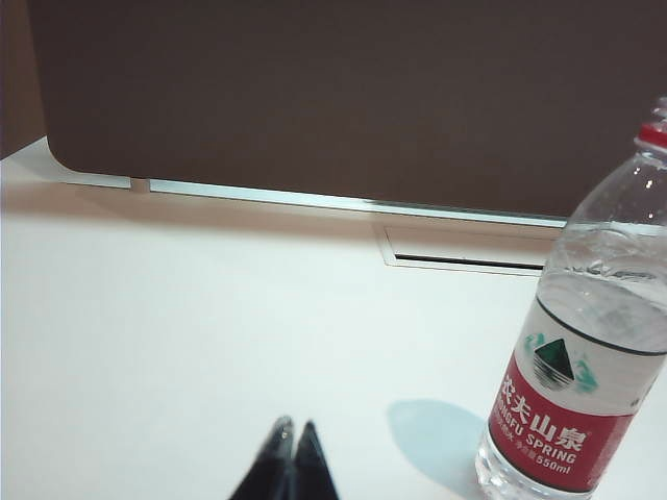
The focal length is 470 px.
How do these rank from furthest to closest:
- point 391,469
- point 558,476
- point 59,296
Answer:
point 59,296 → point 391,469 → point 558,476

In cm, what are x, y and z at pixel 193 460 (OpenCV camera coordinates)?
(-8.8, 12.3, 28.0)

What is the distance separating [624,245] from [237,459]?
0.778 ft

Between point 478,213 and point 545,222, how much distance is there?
3.88 inches

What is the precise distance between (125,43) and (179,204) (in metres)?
0.193

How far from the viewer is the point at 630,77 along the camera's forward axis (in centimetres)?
58.6

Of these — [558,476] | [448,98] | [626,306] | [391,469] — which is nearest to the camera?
[626,306]

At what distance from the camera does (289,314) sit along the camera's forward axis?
1.392 ft

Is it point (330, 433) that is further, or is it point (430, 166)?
point (430, 166)

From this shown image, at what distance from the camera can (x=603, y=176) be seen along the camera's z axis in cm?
65.7

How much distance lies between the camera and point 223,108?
0.578 metres

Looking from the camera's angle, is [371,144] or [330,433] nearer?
[330,433]

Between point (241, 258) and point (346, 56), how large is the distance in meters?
0.266

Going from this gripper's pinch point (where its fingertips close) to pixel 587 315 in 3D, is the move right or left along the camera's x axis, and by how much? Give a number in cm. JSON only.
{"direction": "right", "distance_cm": 11.7}

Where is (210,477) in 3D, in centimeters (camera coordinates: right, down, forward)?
(-7.5, 12.9, 27.1)

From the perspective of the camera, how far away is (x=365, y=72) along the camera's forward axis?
0.565m

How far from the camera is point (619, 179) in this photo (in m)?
0.207

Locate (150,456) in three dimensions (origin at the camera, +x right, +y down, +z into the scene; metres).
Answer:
(-0.112, 0.120, 0.278)

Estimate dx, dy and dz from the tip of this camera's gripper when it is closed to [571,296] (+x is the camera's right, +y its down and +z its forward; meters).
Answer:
(0.113, -0.018, 0.120)

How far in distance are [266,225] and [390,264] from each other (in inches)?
6.47

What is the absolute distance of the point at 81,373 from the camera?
1.085 feet

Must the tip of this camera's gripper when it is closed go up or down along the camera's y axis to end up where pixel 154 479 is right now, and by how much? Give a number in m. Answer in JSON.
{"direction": "down", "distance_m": 0.090}

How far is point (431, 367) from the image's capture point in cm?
38.2

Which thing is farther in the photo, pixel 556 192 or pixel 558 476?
pixel 556 192

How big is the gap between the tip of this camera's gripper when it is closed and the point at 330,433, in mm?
230

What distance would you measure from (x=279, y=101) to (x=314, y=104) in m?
0.042

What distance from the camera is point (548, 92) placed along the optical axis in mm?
589
